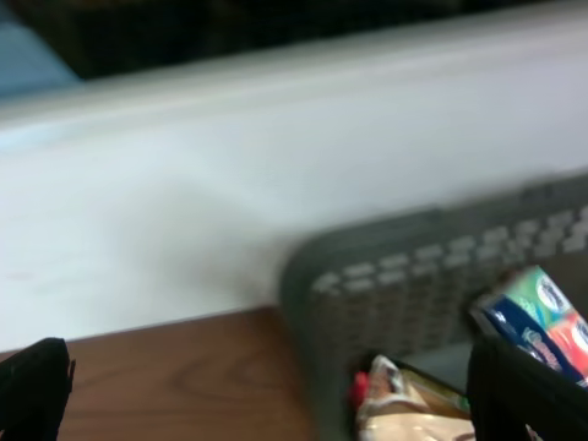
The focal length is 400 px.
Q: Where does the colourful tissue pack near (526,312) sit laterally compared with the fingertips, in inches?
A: right 11.6 inches
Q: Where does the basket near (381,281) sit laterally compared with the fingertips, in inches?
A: right 5.5 inches
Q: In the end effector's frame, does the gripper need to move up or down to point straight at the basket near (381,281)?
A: down
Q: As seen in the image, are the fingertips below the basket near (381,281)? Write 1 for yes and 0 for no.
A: 1
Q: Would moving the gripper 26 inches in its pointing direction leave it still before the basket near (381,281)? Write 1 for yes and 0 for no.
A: 0
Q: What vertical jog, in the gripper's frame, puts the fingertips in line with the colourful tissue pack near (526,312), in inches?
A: down 7.6 inches
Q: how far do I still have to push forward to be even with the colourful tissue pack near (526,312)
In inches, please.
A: 10.1 inches
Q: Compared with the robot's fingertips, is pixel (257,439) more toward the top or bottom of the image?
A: bottom
